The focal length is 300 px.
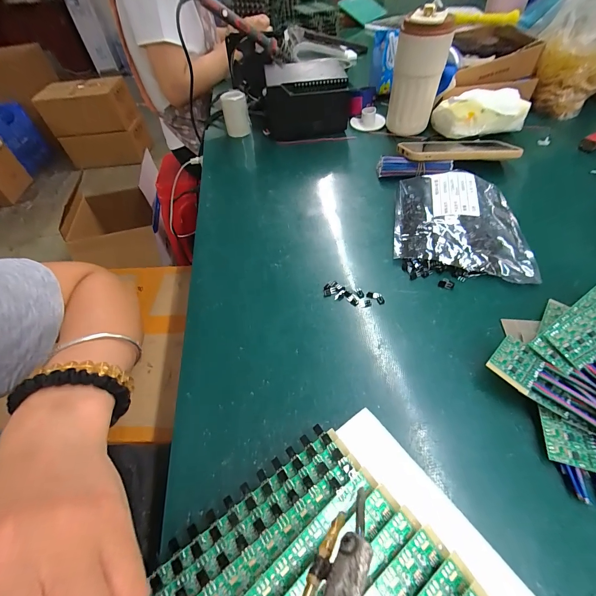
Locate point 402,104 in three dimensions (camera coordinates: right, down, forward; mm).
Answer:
(175, -326, 500)

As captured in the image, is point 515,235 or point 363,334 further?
point 515,235

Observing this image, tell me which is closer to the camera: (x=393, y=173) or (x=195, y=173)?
(x=393, y=173)

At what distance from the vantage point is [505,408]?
0.24 m

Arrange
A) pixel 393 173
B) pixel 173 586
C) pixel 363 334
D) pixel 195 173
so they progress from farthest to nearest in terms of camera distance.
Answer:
pixel 195 173, pixel 393 173, pixel 363 334, pixel 173 586

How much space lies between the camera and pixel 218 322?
1.009 ft

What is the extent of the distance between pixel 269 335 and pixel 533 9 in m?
0.87

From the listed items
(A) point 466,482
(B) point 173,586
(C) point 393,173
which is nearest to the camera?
(B) point 173,586

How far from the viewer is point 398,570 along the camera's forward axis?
154 mm

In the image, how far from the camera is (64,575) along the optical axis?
10.3 cm

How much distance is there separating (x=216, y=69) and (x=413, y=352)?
0.95 metres

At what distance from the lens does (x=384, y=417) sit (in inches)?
9.40

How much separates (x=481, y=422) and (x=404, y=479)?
83 mm

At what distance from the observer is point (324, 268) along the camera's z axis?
0.35 metres

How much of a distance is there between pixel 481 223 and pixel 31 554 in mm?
458

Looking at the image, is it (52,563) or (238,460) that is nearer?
(52,563)

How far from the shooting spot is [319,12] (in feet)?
3.55

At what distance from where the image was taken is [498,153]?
0.44 meters

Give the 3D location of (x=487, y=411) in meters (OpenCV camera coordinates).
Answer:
(0.152, 0.091, 0.238)

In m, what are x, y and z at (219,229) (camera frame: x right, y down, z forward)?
(-0.107, -0.093, 0.405)

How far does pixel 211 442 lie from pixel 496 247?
1.202 ft

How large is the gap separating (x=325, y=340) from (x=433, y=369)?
9.9cm

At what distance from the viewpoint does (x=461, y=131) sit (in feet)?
1.61
